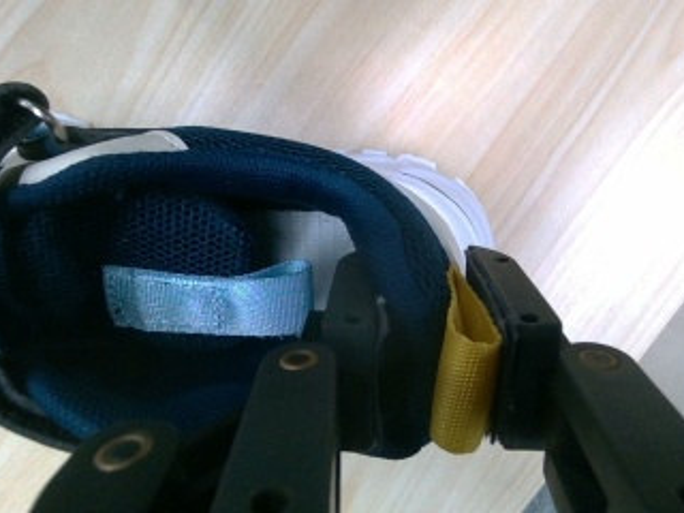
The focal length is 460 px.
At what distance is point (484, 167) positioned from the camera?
17.8 centimetres

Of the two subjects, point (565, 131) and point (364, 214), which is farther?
point (565, 131)

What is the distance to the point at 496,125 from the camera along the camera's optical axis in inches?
6.93

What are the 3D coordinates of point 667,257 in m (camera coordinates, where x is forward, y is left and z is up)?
(0.183, -0.137, 0.000)

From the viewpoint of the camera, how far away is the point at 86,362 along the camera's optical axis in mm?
112

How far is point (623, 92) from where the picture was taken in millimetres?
174

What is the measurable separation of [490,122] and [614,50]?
0.057 meters

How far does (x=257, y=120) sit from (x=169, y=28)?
0.143ft

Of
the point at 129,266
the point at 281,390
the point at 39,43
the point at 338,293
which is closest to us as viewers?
the point at 281,390

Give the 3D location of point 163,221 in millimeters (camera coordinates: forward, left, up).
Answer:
(114, 42, 8)

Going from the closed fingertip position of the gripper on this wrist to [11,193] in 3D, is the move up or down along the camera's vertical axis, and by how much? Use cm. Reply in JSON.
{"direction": "up", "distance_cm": 2.0}

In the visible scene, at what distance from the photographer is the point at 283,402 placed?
0.210ft

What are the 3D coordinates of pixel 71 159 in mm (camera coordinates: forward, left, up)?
(105, 59, 21)

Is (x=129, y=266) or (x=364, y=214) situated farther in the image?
(x=129, y=266)

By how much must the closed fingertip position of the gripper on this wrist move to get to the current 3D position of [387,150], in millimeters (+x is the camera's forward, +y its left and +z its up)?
(66, 1, 47)

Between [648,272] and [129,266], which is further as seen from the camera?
[648,272]

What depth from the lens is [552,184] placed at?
0.588 ft

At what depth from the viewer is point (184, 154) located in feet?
0.345

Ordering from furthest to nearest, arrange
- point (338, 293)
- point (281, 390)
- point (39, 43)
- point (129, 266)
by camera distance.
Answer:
point (39, 43) → point (129, 266) → point (338, 293) → point (281, 390)

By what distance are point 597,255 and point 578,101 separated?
63mm

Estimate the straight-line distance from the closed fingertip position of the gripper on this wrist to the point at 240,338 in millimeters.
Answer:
52

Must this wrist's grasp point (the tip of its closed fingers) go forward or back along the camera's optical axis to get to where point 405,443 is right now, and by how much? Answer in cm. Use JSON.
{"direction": "back", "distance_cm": 2.3}

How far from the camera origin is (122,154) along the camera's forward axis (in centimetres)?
10.4

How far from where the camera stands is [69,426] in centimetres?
9.8

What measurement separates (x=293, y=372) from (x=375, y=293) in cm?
2.9

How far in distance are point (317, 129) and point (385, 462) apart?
139mm

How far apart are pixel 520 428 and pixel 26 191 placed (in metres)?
0.109
